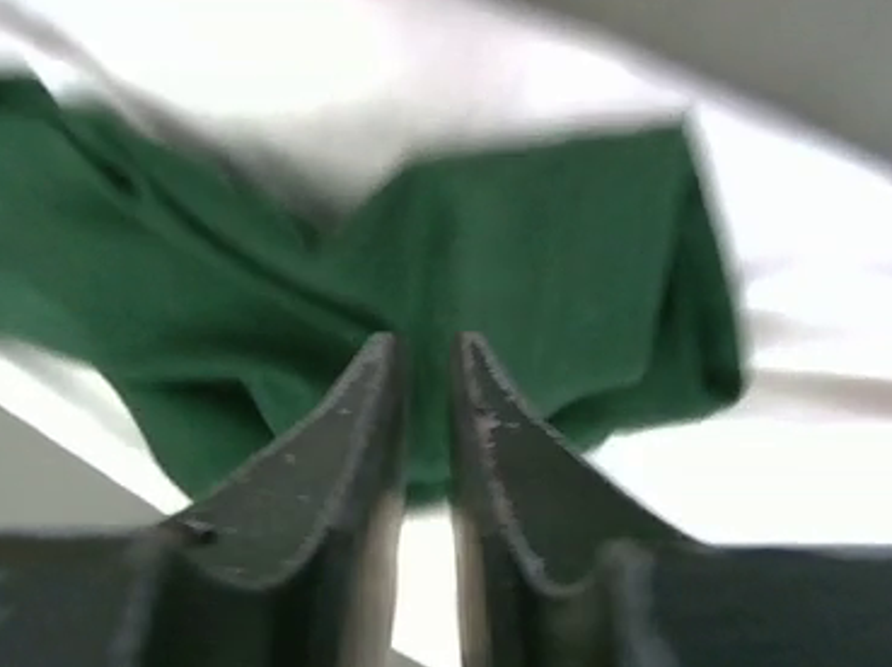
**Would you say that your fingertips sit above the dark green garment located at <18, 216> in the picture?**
No

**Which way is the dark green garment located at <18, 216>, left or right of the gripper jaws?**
Left

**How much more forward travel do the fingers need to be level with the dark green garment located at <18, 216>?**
7.7cm

